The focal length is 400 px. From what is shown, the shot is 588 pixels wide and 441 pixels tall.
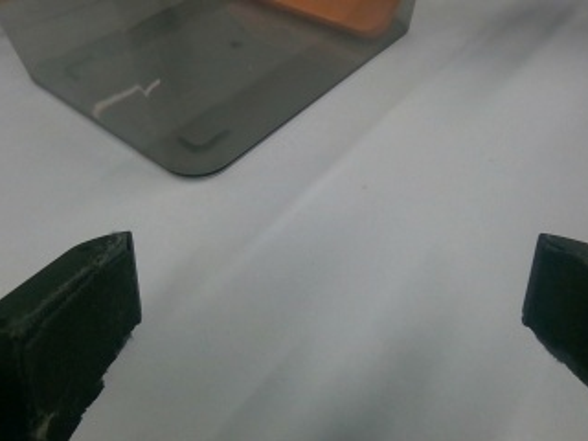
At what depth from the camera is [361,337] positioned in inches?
5.88

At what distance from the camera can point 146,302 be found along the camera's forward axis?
0.515 ft

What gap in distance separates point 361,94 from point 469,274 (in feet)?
0.433

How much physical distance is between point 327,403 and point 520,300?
3.51 inches

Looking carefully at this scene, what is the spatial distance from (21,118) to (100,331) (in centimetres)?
20.9

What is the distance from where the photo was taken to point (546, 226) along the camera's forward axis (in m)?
0.184

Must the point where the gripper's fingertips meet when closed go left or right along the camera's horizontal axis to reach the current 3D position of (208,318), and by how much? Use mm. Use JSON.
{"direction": "left", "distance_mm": 43}

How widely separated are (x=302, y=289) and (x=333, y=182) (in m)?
0.062

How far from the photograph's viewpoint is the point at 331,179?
0.200 m

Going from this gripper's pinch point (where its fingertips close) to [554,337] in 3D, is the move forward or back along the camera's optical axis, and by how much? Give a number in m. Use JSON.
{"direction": "back", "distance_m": 0.035}

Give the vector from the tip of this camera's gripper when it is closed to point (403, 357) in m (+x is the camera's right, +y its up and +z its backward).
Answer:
(0.030, -0.042, -0.032)

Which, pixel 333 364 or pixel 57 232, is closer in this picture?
pixel 333 364

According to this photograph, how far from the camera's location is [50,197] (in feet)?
0.623

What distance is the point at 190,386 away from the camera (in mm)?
137

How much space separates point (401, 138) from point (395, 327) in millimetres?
112

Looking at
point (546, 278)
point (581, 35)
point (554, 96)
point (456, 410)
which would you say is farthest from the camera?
point (581, 35)

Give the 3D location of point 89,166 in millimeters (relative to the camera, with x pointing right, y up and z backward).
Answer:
(-105, 28, -203)

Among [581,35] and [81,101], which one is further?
[581,35]

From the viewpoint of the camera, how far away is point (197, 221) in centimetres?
18.2

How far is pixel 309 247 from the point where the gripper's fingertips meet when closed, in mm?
61

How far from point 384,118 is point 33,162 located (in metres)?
0.191

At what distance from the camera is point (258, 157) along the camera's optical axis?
0.687ft

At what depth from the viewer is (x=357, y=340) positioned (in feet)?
0.488

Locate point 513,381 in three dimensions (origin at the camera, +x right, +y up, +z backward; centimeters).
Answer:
(7.8, -5.7, -14.0)

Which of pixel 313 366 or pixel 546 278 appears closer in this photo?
pixel 546 278

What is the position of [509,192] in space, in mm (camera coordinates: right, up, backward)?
(107, 14, -197)

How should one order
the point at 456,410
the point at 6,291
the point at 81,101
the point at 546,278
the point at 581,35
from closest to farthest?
the point at 546,278, the point at 456,410, the point at 6,291, the point at 81,101, the point at 581,35
